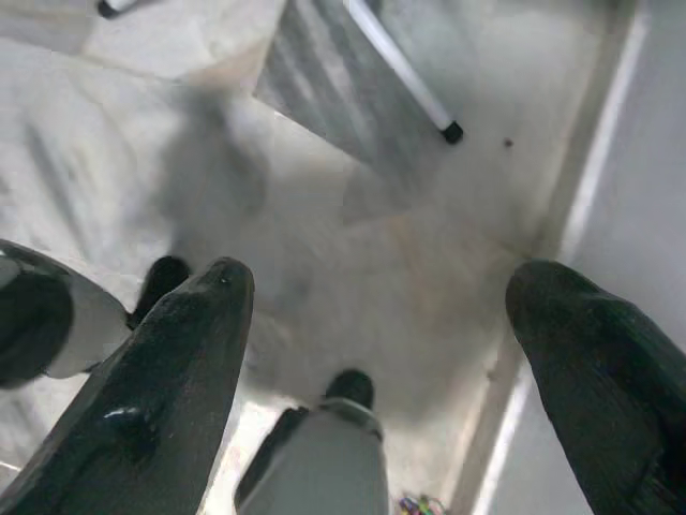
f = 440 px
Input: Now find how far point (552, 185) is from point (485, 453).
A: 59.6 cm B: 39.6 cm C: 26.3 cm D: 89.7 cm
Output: B
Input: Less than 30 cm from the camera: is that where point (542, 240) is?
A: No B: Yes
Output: A
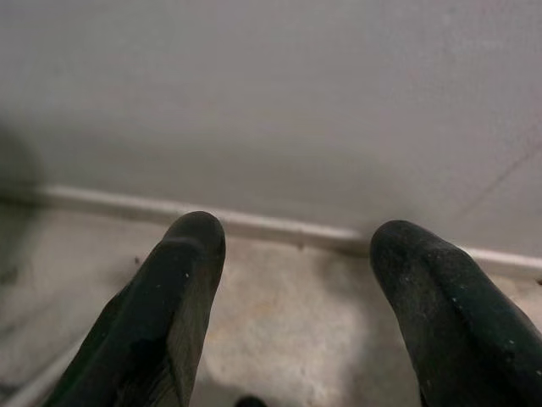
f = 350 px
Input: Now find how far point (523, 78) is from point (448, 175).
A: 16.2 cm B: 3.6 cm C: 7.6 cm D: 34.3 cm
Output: A
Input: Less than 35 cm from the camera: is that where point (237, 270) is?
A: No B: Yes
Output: A
